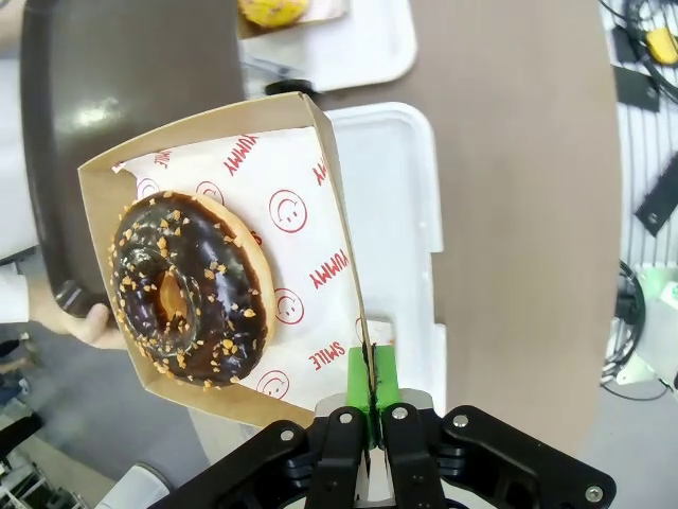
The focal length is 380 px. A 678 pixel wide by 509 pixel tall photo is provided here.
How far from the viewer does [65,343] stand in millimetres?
2224

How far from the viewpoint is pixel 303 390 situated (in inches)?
6.72

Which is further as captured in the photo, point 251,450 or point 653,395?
point 653,395

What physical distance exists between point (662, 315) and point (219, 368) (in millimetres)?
688

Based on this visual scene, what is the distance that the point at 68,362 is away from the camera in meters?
2.289

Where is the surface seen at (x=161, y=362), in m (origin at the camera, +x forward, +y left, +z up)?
(0.155, 0.079, -0.046)

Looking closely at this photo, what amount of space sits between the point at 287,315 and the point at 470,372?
1.441ft

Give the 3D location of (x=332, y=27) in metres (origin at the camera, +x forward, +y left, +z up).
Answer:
(0.414, 0.007, 0.287)

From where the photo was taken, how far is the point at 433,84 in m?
0.417

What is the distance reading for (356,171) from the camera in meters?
0.465

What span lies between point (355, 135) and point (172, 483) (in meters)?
2.942

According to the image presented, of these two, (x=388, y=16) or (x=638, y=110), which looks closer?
(x=388, y=16)

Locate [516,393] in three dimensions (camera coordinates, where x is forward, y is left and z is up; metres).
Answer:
(0.507, -0.267, -0.200)

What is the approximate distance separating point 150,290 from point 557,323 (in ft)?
1.633

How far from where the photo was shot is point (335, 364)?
0.162 m

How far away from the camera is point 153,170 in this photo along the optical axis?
0.162 meters

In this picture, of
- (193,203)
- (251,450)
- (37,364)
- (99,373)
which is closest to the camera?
(251,450)

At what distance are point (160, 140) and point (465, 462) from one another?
0.166 meters

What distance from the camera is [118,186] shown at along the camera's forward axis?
0.173 meters

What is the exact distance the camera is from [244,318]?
0.139m

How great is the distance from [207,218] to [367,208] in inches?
14.05

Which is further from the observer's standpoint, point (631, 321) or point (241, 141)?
point (631, 321)

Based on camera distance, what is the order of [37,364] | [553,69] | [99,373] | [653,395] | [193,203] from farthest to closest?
[37,364], [99,373], [653,395], [553,69], [193,203]
